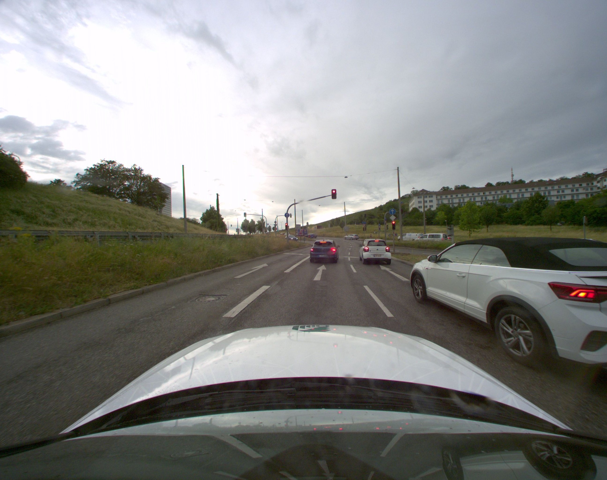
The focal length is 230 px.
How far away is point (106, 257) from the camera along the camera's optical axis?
7086mm

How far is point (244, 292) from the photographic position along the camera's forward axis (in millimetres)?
6441

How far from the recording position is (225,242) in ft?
47.5

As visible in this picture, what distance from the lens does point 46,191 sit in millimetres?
27355

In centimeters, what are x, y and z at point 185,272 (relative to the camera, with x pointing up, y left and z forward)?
(-136, 491, 914)

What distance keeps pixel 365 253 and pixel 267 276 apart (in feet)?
21.8

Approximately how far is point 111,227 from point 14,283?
25659mm

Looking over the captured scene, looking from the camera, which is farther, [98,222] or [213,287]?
[98,222]

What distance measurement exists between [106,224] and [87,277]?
24509mm

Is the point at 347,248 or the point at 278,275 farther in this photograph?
the point at 347,248

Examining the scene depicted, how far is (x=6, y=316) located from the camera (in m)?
3.97

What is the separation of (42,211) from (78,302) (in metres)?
26.2

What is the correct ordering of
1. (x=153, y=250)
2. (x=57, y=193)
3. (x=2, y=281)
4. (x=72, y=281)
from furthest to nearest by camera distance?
(x=57, y=193) > (x=153, y=250) > (x=72, y=281) > (x=2, y=281)

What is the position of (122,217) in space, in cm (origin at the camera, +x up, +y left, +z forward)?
(270, 2356, 2895)

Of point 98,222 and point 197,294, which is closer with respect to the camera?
point 197,294

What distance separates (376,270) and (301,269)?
12.0ft

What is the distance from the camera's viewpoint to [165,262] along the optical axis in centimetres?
809

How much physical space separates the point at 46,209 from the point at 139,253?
22.5 meters

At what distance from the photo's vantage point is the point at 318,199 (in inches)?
1018

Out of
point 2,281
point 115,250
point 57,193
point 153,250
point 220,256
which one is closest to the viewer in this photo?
point 2,281

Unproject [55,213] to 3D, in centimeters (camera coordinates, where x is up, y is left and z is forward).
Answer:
(247, 2483, 2240)

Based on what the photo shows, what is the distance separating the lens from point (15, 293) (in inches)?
182

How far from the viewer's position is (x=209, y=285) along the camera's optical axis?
7.57 meters
